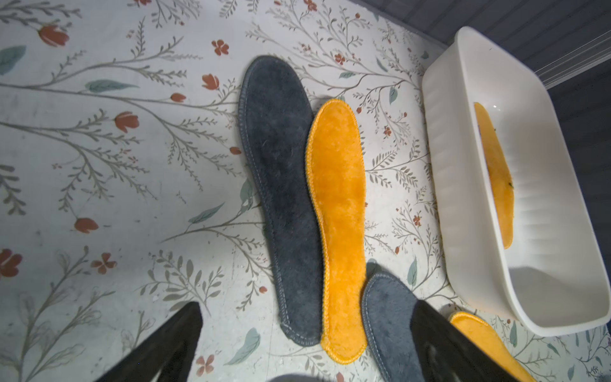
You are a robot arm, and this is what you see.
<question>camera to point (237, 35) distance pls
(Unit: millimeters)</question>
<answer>Roughly 223 millimeters.</answer>
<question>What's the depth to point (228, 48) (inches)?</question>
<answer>It's 8.4 inches away.</answer>
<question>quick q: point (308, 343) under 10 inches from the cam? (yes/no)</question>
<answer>yes</answer>
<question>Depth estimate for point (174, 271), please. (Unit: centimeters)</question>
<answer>I'd say 15.4 centimeters.</answer>
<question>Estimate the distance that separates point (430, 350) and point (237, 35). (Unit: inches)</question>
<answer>I'd say 10.9 inches.</answer>
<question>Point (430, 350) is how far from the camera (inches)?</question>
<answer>Depth: 3.2 inches.</answer>
